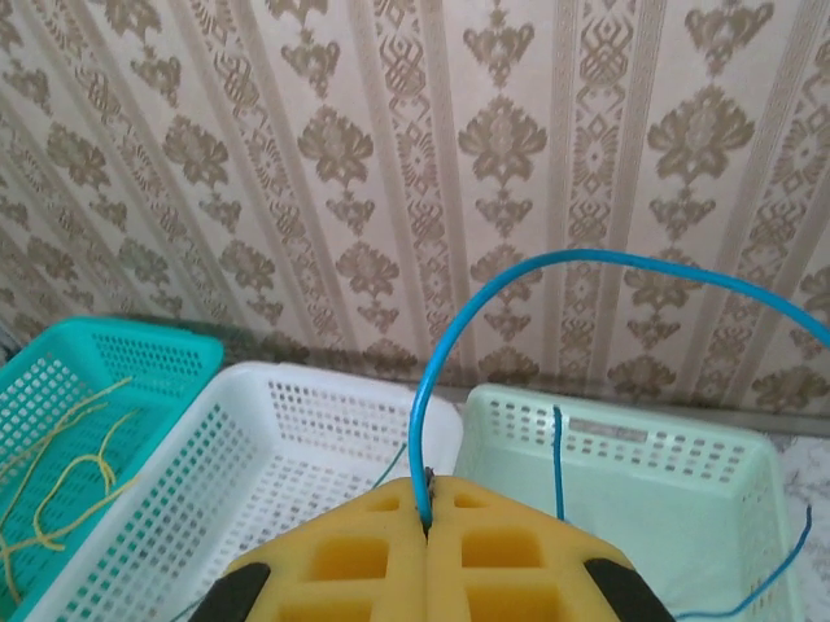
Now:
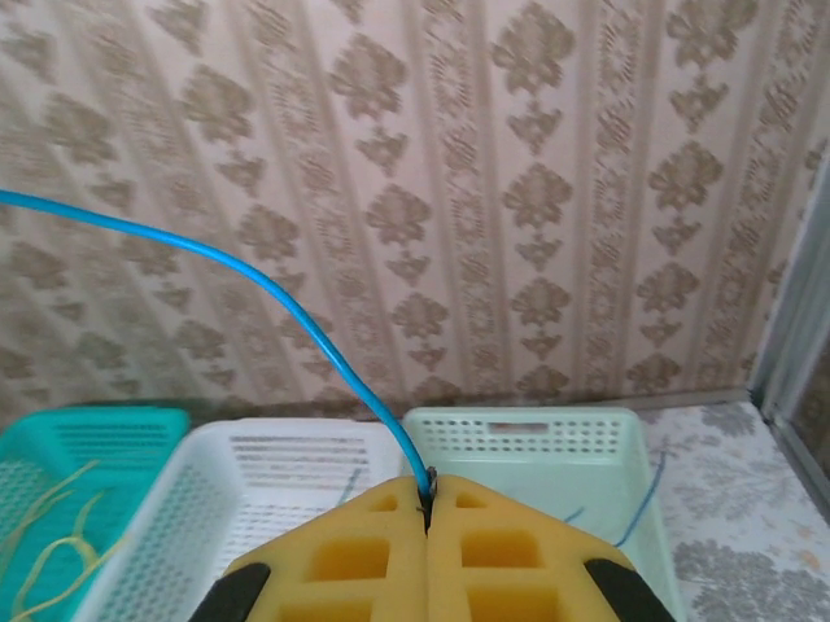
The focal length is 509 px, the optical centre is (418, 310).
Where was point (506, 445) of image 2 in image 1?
[587, 446]
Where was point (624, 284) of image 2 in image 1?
[787, 272]
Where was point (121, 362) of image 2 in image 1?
[163, 276]
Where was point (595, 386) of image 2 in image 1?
[708, 391]
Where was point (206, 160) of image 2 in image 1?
[270, 40]
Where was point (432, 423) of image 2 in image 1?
[501, 405]
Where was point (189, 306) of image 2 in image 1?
[238, 224]
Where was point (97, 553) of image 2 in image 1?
[120, 477]
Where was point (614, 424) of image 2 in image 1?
[736, 450]
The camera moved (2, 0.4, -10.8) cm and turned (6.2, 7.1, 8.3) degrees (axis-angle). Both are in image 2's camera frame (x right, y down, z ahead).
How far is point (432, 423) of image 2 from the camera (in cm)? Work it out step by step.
In image 1: (501, 405)
Lens distortion: small
With the camera's turn undone = (501, 405) rotated by (-6.2, -7.1, -8.3) degrees = (456, 453)
Disparity in y = 453 − 423 = 30 px
Pixels from centre = 453 − 310 = 143 px
Depth = (focal length × move down − pixels from centre × move ahead) ÷ disparity = (509 × 0.4 − 143 × (-10.8)) ÷ 30 = (203.6 − (-1544.4)) ÷ 30 = 1748 ÷ 30 = 58.3 cm
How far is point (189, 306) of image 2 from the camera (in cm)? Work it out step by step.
In image 1: (238, 224)
Lens distortion: small
With the camera's turn undone = (238, 224) rotated by (-6.2, -7.1, -8.3) degrees = (159, 309)
Disparity in x = 159 − 189 = -30 px
Pixels from centre = 159 − 418 = -259 px
Depth = (focal length × move right − pixels from centre × move ahead) ÷ disparity = (509 × 2 − (-259) × (-10.8)) ÷ (-30) = (1018 − 2797.2) ÷ (-30) = -1779.2 ÷ (-30) = 59.3 cm
